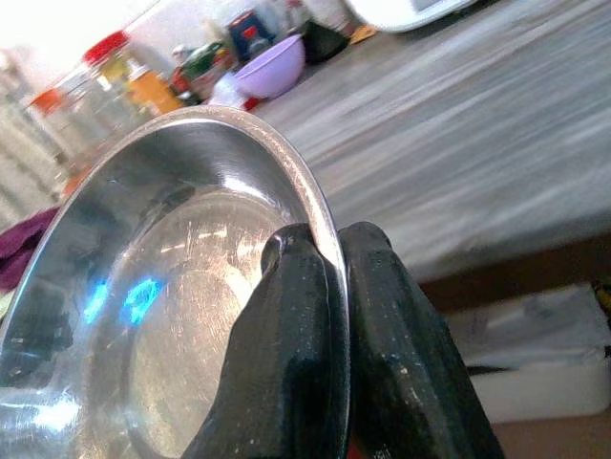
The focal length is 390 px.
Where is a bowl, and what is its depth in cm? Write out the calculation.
Pixel: (274, 71)
Edge pixels: (244, 92), (304, 52)
Size in pixels = sqrt((304 - 244)^2 + (92 - 52)^2) = 72 px
Real size ≈ 13.3 cm
Depth = focal length * real size / size in pixels = 390 * 13.3 / 72 = 72.0 cm
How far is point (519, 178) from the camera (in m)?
0.217
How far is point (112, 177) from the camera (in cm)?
16.2
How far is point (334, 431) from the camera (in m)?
0.066
